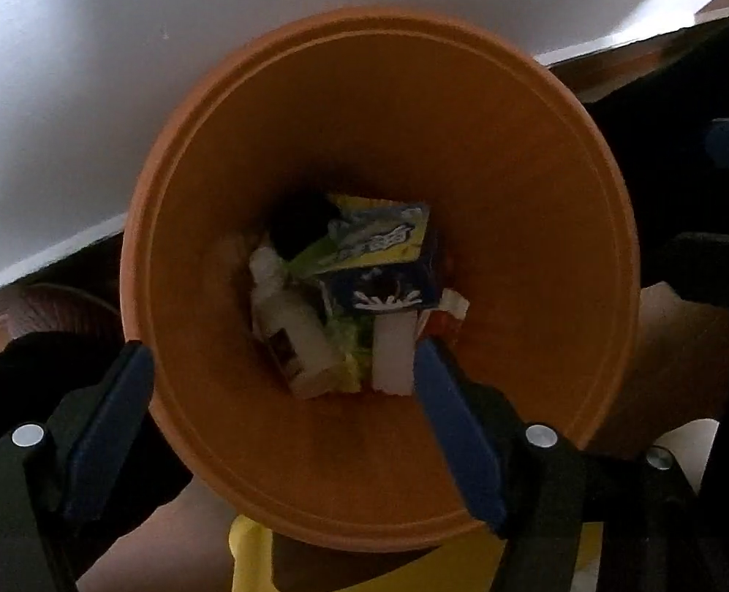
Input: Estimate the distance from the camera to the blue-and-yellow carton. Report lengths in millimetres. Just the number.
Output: 276
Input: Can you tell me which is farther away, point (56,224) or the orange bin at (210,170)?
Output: point (56,224)
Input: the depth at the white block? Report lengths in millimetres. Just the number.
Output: 346
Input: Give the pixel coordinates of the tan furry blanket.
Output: tan furry blanket not found
